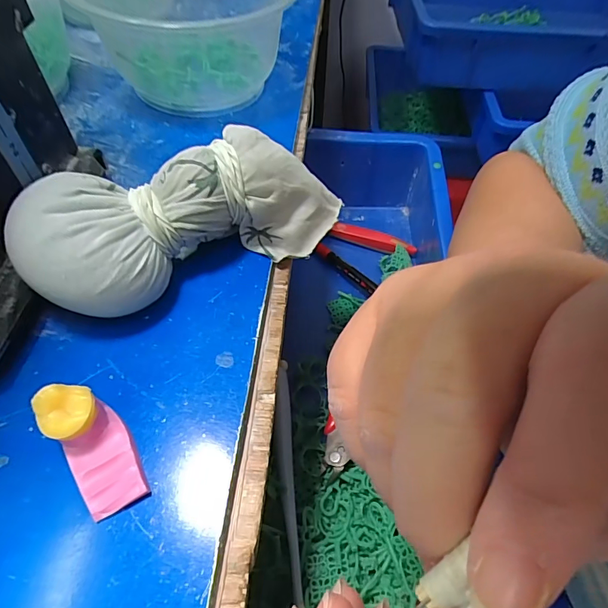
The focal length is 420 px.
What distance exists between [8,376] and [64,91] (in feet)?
0.708

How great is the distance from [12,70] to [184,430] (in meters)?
0.169

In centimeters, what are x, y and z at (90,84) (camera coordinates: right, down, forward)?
(-14.6, -14.9, 31.0)

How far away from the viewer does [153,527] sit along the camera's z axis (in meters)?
0.140

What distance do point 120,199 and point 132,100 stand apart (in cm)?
15.2

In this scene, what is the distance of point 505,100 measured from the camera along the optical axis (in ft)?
1.888

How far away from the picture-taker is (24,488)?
14.8 centimetres

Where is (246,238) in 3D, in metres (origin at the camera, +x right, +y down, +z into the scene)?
(-0.028, -0.032, 0.216)

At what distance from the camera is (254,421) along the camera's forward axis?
0.169 m

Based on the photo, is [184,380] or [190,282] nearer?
[184,380]

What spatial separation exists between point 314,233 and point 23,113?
0.141 metres

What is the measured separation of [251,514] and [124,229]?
12.1 centimetres

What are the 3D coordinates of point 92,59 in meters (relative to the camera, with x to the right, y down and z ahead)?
(-0.150, -0.172, 0.324)

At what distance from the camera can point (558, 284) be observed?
82mm

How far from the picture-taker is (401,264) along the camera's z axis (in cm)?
37.9

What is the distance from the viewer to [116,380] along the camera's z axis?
0.573 feet

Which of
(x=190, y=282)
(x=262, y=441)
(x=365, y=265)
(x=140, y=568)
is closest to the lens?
(x=140, y=568)

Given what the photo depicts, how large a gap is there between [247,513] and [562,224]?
212 millimetres

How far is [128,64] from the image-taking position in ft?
0.886

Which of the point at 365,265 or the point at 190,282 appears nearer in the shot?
the point at 190,282

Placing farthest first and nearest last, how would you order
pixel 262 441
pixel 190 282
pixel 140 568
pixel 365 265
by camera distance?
pixel 365 265 → pixel 190 282 → pixel 262 441 → pixel 140 568

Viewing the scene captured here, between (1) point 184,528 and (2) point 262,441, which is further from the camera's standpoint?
(2) point 262,441

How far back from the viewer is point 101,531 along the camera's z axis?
0.139 metres
